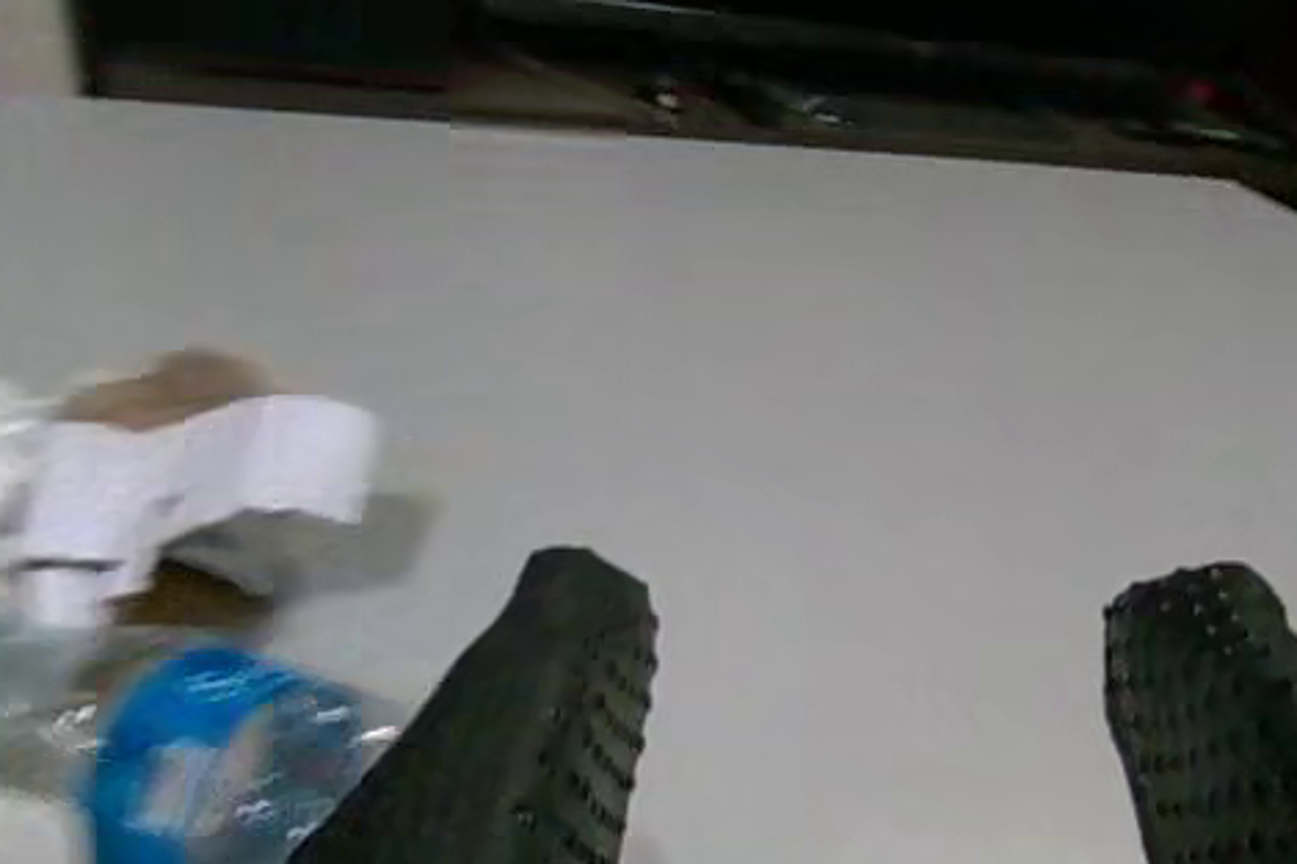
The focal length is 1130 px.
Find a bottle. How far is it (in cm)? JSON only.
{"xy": [205, 754], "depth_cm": 19.7}
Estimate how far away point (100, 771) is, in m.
0.195
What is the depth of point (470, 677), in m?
0.078
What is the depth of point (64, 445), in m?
0.285
